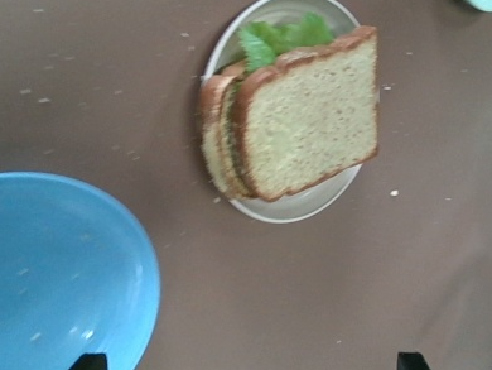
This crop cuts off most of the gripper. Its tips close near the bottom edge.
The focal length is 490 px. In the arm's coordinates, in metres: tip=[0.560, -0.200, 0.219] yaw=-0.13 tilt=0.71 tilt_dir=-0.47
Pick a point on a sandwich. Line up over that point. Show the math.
Sandwich: pixel (299, 116)
Where the gripper would land: (68, 202)
Offset right in the image ≈ 0.161 m
Offset up in the image ≈ 0.041 m
Image right, in the arm's axes = (cos(yaw), sin(yaw)) = (cos(-0.13), sin(-0.13)) = (0.992, -0.130)
Image up, in the arm's axes = (-sin(yaw), cos(yaw)) = (0.130, 0.992)
Move = offset right × image right + offset up × image up = 0.161 × (0.992, -0.130) + 0.041 × (0.130, 0.992) = (0.165, 0.020) m
New position = tip + move = (0.560, -0.200) + (0.165, 0.020) = (0.725, -0.180) m
Length of the move = √(0.165² + 0.020²) = 0.166 m
Already lined up (within 0.02 m)? 0.166 ≥ 0.02, so no
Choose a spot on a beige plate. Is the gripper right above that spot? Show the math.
Beige plate: pixel (313, 202)
Where the gripper would land: (68, 202)
Offset right in the image ≈ 0.219 m
Offset up in the image ≈ -0.055 m
Image right, in the arm's axes = (cos(yaw), sin(yaw)) = (cos(-0.13), sin(-0.13)) = (0.992, -0.130)
Image up, in the arm's axes = (-sin(yaw), cos(yaw)) = (0.130, 0.992)
Move = offset right × image right + offset up × image up = 0.219 × (0.992, -0.130) + (-0.055) × (0.130, 0.992) = (0.210, -0.083) m
New position = tip + move = (0.560, -0.200) + (0.210, -0.083) = (0.770, -0.283) m
Length of the move = √(0.210² + (-0.083)²) = 0.226 m
Lined up (within 0.02 m)? 0.226 ≥ 0.02, so no
